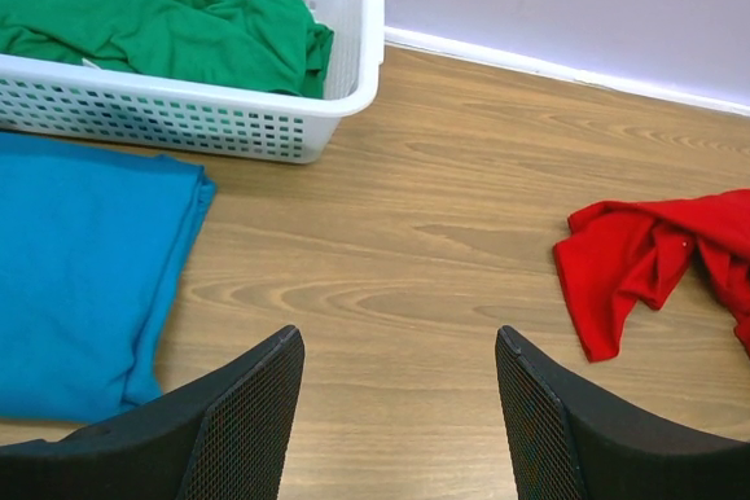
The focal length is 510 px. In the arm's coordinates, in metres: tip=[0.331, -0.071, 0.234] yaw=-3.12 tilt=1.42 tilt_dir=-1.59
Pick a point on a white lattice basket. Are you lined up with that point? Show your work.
White lattice basket: pixel (47, 99)
Where the gripper would land if lowered straight down: (331, 470)
Offset right in the picture: about -0.218 m
Offset up in the picture: about 0.220 m
Picture right, in the arm's axes = (cos(yaw), sin(yaw)) = (cos(-3.12), sin(-3.12)) = (-1.000, -0.022)
Picture up, in the arm's axes = (-sin(yaw), cos(yaw)) = (0.022, -1.000)
Move = offset right * picture right + offset up * picture up = -0.218 * (-1.000, -0.022) + 0.220 * (0.022, -1.000) = (0.223, -0.215) m
Target = tip + move = (0.331, -0.071) + (0.223, -0.215) = (0.554, -0.286) m
Distance to move = sqrt(0.223^2 + (-0.215)^2) = 0.310 m
Lined up (within 0.02 m)? 0.310 >= 0.02, so no
